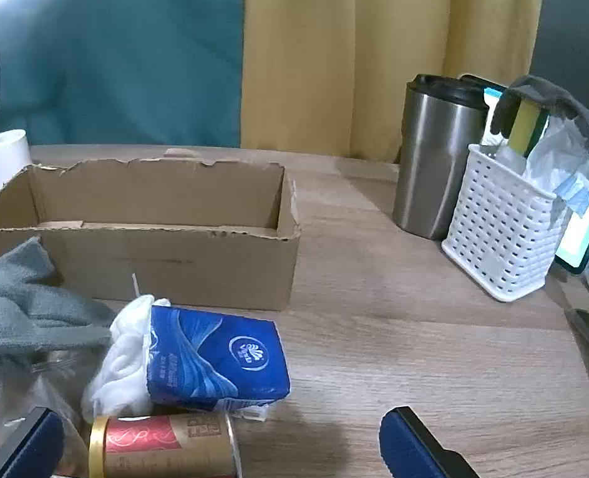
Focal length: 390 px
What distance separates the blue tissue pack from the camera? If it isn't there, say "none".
around 18.4 centimetres
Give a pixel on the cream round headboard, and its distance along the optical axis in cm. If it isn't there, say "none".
none
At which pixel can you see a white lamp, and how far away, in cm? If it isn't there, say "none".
none
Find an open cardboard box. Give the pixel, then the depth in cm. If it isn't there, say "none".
138,238, 22.9 centimetres
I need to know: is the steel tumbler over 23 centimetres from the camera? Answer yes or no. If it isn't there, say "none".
yes
